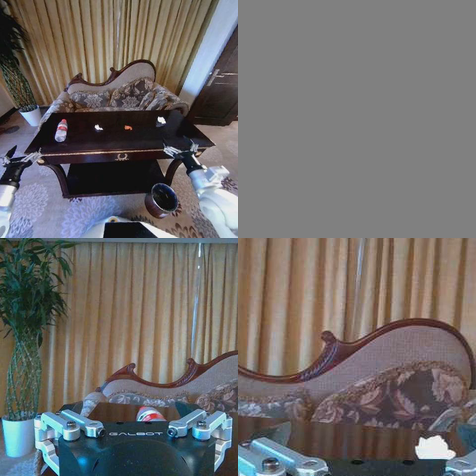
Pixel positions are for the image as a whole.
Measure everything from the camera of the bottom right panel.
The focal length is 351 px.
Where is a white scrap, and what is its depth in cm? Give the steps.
Location: (435, 445)
Edges: (415, 447), (448, 447)
Size in pixels = 448 - 415 = 33 px
Physical size: about 4.7 cm
Depth = focal length * physical size / size in pixels = 351 * 4.7 / 33 = 50.0 cm
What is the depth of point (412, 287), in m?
2.422
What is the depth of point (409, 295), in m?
2.429
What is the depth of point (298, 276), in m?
2.370
